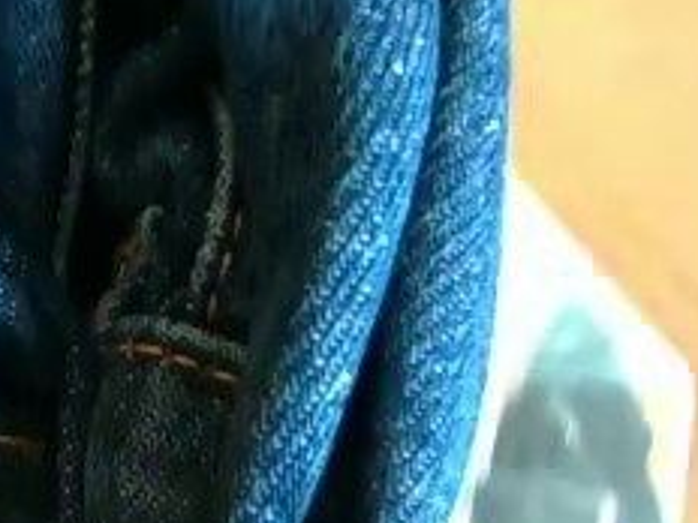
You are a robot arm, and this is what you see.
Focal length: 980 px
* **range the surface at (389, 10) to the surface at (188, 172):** 0.020 m
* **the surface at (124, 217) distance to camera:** 0.081 m
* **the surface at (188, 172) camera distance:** 0.078 m
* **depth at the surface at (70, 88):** 0.081 m
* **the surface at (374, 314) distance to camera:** 0.070 m
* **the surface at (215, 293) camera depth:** 0.075 m
